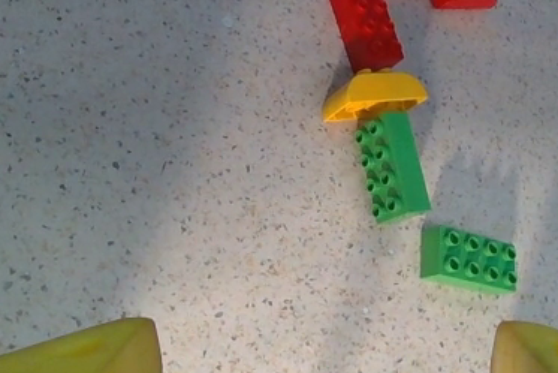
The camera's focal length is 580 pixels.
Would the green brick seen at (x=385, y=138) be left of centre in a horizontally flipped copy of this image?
yes
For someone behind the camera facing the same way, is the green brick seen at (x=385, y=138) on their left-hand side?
no
